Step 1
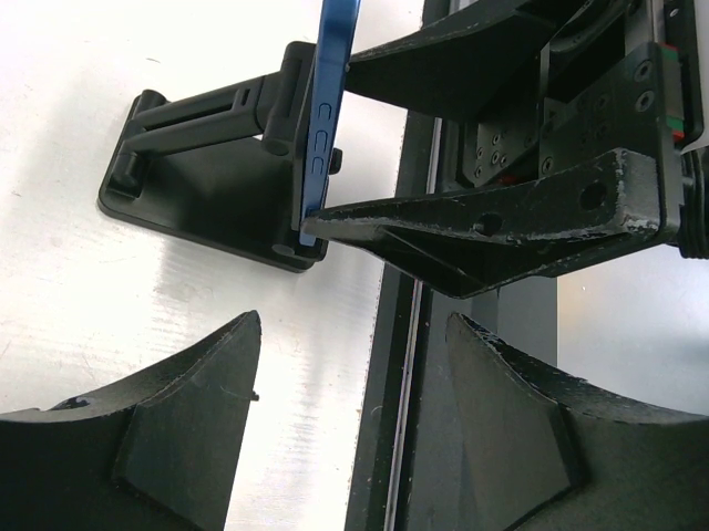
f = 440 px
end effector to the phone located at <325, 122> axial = 4.0 cm
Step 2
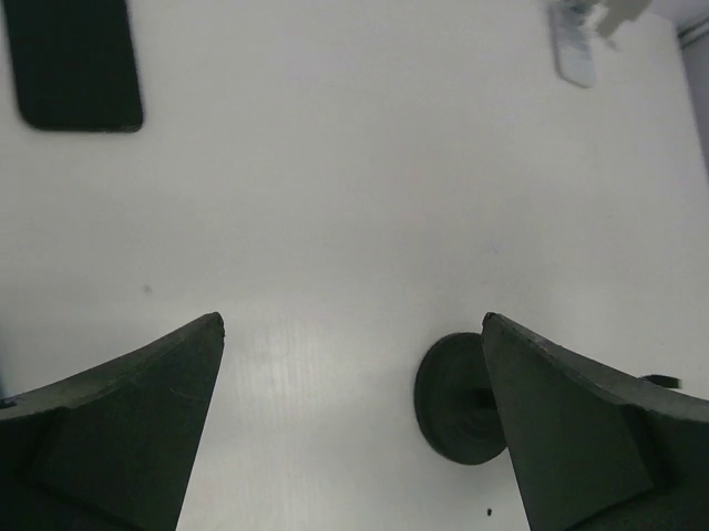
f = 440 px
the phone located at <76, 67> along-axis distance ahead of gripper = 19.8 cm
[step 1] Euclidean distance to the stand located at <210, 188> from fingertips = 12.8 cm
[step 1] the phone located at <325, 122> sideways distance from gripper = 0.8 cm to the left
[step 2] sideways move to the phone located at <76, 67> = 18.1 cm to the left
